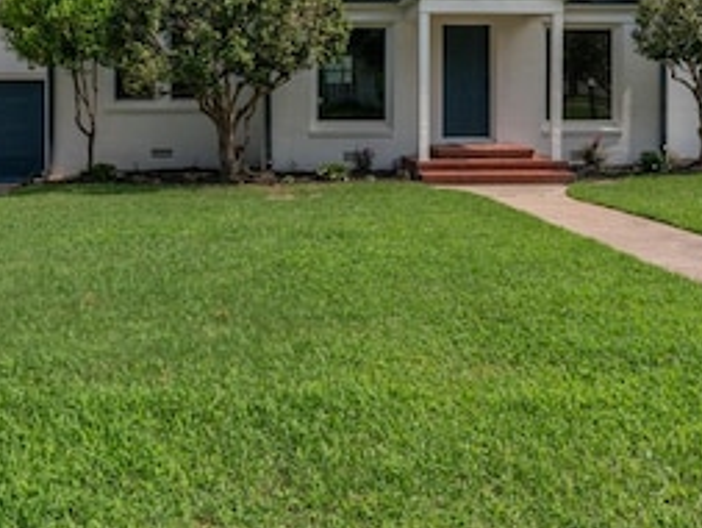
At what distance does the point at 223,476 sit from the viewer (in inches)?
126

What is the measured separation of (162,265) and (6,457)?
3629 millimetres

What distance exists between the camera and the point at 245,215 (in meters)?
9.87

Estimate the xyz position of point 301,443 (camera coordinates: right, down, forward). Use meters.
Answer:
(-0.19, 0.68, 3.44)

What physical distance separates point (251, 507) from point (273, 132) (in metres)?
12.0

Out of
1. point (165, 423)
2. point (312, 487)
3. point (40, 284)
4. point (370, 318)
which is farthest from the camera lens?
point (40, 284)

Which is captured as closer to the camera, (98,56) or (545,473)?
(545,473)

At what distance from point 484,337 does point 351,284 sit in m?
1.50

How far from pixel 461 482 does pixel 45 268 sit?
482 centimetres

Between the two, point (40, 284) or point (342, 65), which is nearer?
point (40, 284)

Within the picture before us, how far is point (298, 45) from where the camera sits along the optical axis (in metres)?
12.5

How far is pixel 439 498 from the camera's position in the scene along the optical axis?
2999 mm

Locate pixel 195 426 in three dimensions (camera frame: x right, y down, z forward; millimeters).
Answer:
(-632, 647, 3615)

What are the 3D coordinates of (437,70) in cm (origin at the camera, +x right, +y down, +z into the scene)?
(156, -350, 1485)

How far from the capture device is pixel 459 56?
14.9 metres

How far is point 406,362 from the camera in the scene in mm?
4375

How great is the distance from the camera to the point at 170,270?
6.73 meters

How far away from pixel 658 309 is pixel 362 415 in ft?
8.30

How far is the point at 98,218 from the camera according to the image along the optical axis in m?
9.83

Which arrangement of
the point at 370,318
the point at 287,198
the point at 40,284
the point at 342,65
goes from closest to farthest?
1. the point at 370,318
2. the point at 40,284
3. the point at 287,198
4. the point at 342,65

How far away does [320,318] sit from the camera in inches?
206

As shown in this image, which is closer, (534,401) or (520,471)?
(520,471)

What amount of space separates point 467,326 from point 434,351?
531 millimetres
